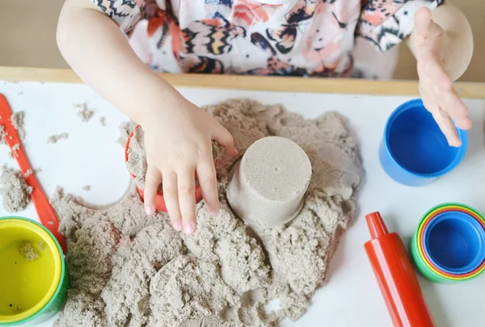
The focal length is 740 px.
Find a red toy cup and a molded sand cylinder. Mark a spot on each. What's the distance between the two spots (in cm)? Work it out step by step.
Red toy cup: pixel (158, 194), depth ≈ 56.0 cm
Molded sand cylinder: pixel (270, 182), depth ≈ 54.5 cm
Gap in the image plane ≈ 8.4 cm
Depth gap = 56.0 - 54.5 = 1.5 cm
Straight-line distance = √(gap in the image plane² + depth gap²) = √(8.4² + 1.5²) = 8.5 cm
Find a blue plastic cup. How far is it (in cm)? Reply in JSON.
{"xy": [417, 146], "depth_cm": 61.1}
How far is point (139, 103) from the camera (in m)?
0.547
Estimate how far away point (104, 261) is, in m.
0.560
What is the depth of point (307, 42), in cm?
65.9
